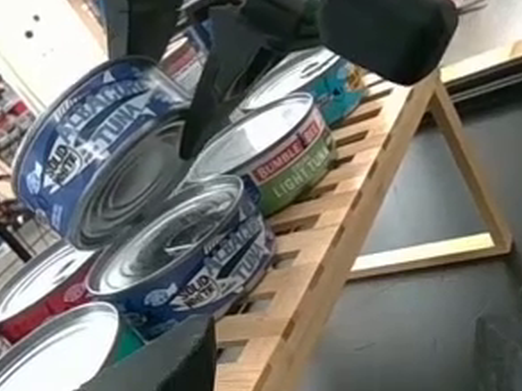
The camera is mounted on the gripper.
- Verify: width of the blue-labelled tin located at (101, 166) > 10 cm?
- nope
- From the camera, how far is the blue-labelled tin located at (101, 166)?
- 21.4 cm
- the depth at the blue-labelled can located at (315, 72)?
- 36.2 cm
